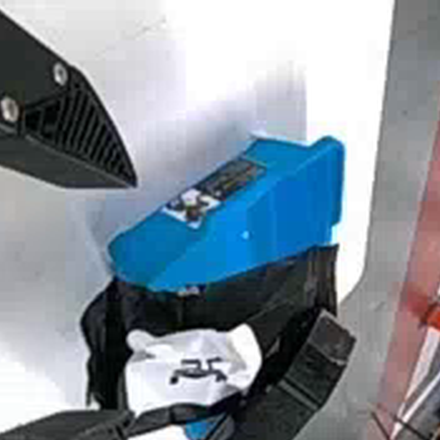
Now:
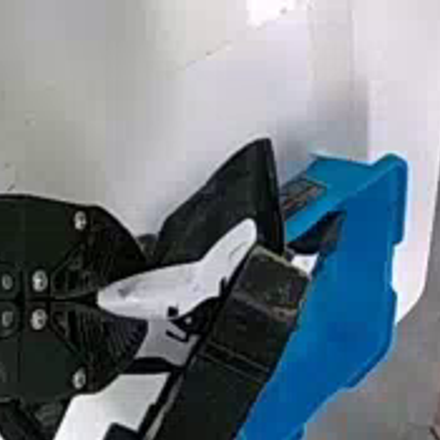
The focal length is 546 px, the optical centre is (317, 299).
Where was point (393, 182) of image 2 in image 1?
[331, 162]
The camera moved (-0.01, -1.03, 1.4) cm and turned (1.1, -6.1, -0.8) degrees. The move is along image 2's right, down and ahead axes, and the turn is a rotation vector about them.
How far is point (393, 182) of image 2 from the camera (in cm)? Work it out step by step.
Match in image 1: (331, 162)
Lens distortion: small
Without the rotation = (331, 162) rotated by (-1.1, 6.1, 0.8) degrees = (391, 173)
Parallax in y = 173 - 182 = -9 px, too small to triangulate
Depth by eye ≈ 47.9 cm
